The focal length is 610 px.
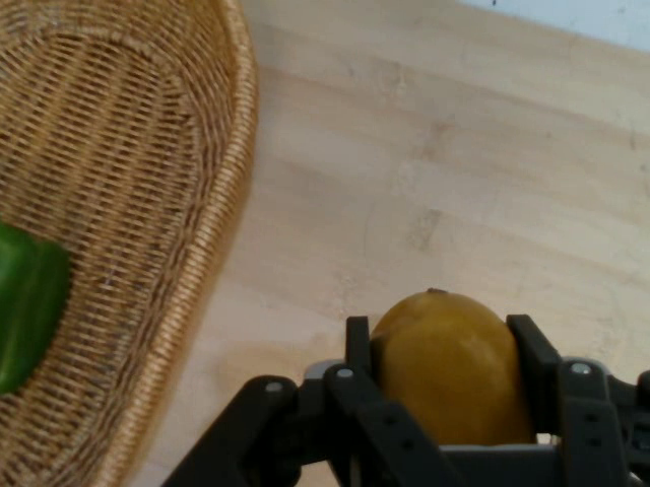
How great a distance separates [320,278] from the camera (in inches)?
12.51

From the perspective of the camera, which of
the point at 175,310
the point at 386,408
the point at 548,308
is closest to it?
the point at 386,408

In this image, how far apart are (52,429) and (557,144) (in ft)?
0.959

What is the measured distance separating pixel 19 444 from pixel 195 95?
0.653 ft

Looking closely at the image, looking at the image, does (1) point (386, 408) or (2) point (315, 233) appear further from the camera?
(2) point (315, 233)

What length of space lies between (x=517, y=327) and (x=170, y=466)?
206mm

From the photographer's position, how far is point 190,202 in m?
0.328

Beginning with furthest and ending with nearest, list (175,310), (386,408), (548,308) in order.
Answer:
(548,308) → (175,310) → (386,408)

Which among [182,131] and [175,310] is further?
[182,131]

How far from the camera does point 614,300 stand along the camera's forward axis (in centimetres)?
29.5

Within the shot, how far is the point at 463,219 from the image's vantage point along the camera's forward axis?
31.7 cm

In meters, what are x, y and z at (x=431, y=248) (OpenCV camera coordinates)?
(0.054, 0.003, 0.315)

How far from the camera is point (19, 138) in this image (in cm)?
35.0

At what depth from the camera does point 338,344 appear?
306mm

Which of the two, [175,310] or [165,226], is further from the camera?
[165,226]

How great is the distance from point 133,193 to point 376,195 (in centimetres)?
13.1

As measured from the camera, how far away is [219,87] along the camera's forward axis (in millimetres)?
326

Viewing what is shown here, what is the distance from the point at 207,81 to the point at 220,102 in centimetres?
1.6

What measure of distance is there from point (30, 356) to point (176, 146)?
0.129m

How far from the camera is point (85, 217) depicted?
0.332 m

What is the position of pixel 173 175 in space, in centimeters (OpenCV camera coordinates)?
(-8.3, -3.7, 33.3)

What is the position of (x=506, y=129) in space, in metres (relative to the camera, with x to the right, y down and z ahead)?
(0.096, -0.060, 0.328)

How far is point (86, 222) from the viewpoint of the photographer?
1.087 ft
